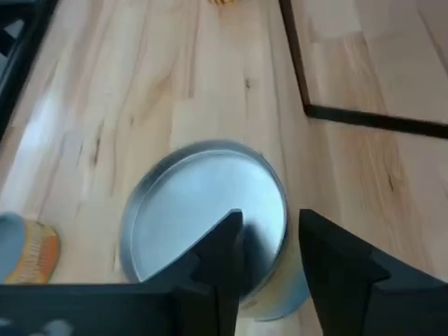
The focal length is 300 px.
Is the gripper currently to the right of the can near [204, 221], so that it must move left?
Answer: Yep
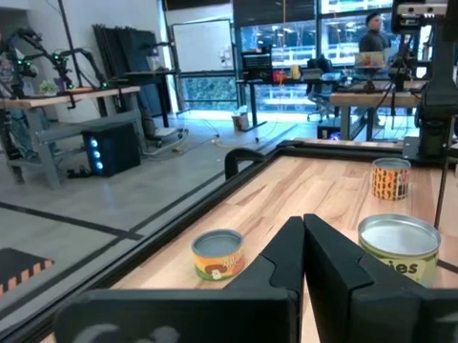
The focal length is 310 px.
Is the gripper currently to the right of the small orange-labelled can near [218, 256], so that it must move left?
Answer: Yep
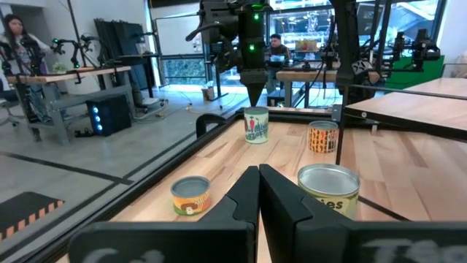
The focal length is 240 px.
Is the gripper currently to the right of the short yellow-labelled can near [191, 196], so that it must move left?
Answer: Yep
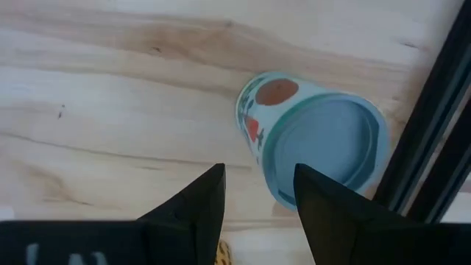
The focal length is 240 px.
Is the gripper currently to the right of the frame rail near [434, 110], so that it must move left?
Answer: Nope
